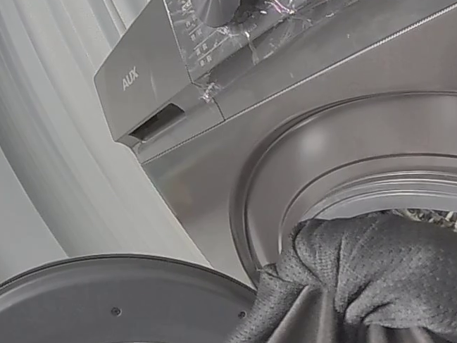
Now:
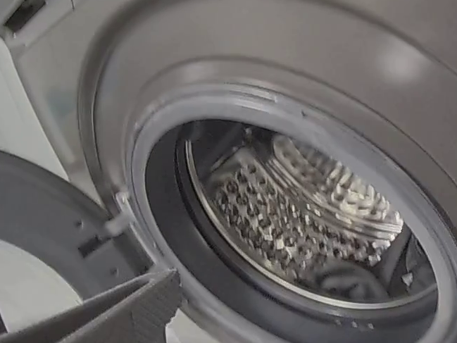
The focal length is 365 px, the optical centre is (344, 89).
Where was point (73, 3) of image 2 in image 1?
[224, 114]
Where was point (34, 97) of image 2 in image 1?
[170, 194]
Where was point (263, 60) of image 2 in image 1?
[450, 155]
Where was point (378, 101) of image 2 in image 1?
out of view
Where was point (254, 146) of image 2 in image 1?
hidden
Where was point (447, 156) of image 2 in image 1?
out of view
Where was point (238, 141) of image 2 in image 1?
hidden
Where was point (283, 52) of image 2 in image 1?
out of view
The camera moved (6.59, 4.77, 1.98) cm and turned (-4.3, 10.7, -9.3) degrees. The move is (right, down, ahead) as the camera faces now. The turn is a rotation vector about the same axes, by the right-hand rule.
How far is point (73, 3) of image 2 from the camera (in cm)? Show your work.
Match in image 1: (224, 114)
Lens distortion: too large to triangulate
Estimated depth ~ 25.0 cm
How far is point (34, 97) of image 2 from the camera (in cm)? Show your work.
Match in image 1: (170, 194)
Lens distortion: too large to triangulate
Estimated depth ~ 35.3 cm
